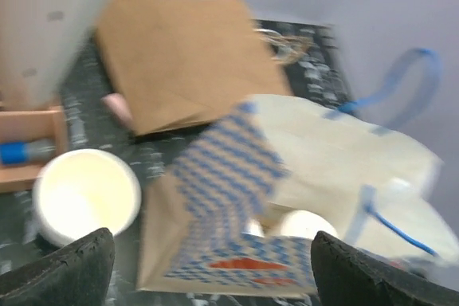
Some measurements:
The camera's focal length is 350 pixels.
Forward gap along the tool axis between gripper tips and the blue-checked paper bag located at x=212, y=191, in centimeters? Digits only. 15.1
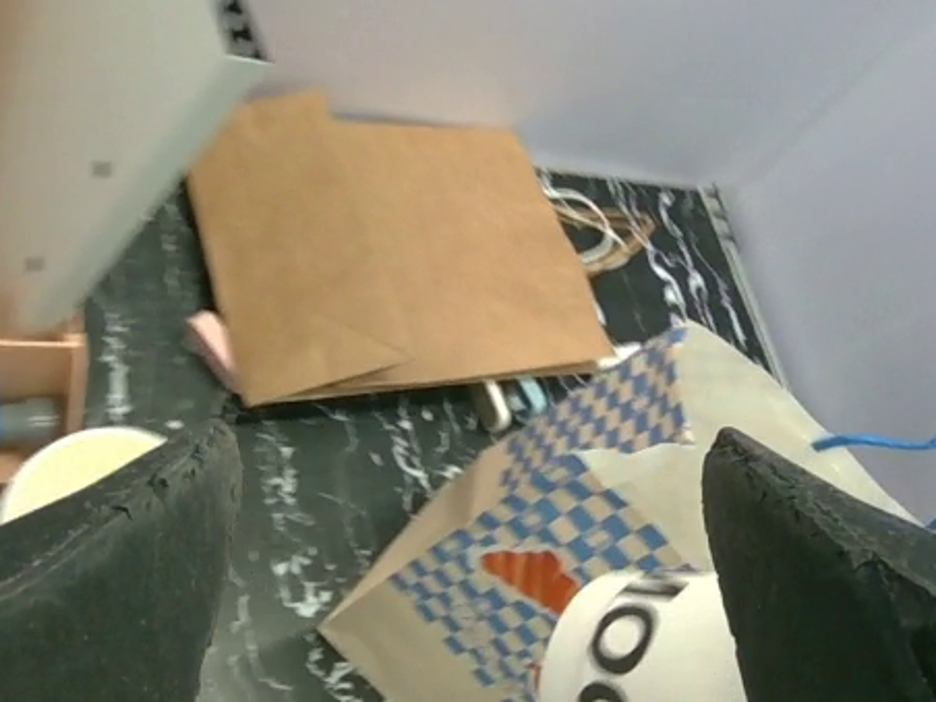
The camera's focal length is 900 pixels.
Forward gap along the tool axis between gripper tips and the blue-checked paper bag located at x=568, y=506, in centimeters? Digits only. 11.5
